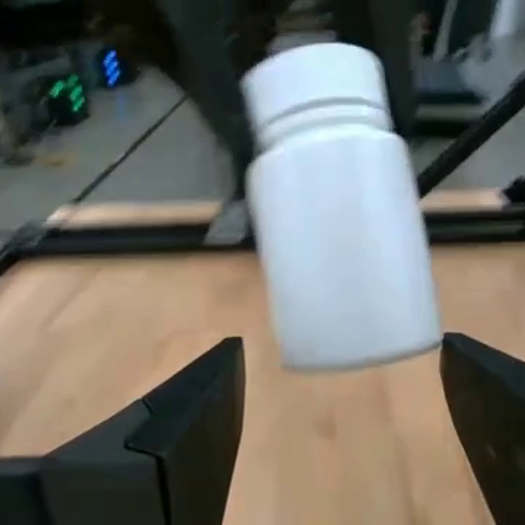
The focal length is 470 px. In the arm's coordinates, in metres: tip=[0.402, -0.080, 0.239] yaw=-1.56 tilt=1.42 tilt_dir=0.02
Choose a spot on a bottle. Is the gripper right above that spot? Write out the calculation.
Bottle: pixel (343, 206)
Where the gripper would land: (339, 349)
Offset right in the picture ~ 0.001 m
Offset up in the picture ~ 0.004 m
Picture right, in the arm's axes = (cos(yaw), sin(yaw)) = (cos(-1.56), sin(-1.56)) = (0.011, -1.000)
Picture up, in the arm's axes = (-sin(yaw), cos(yaw)) = (1.000, 0.011)
Move = offset right * picture right + offset up * picture up = 0.001 * (0.011, -1.000) + 0.004 * (1.000, 0.011) = (0.004, -0.001) m
New position = tip + move = (0.402, -0.080) + (0.004, -0.001) = (0.406, -0.081) m
Length of the move = sqrt(0.004**2 + (-0.001)**2) = 0.004 m
Lined up (within 0.02 m)? 0.004 < 0.02, so yes
